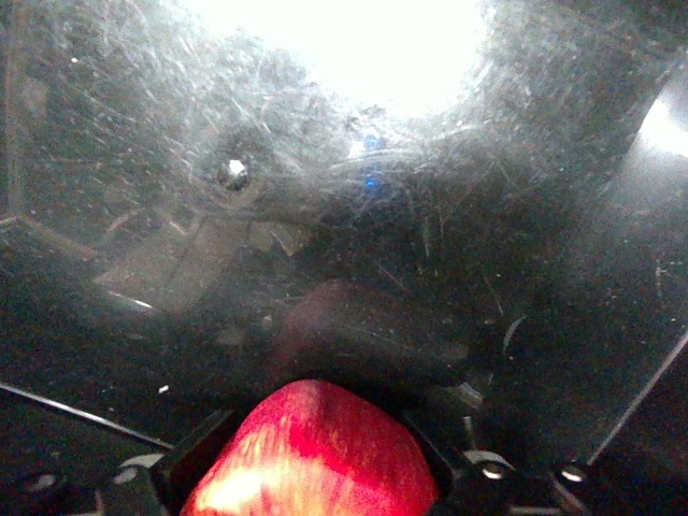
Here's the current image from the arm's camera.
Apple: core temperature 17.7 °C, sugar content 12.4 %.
**distance from camera to point (111, 341)?**
roughly 149 mm

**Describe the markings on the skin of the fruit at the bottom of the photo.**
Its red skin has lighter, yellowish streaks running along it.

**Do you think point (657, 353) or point (588, 44) is closer to the camera?**
point (588, 44)

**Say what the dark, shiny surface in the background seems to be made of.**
It seems to be made of smooth, polished metal or plastic.

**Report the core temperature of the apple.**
The apple's core temperature is 17.7 °C.

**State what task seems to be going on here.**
A gripper seems to be holding or picking up an apple.

**closer to camera: point (102, 495) or point (462, 287)?**
point (102, 495)

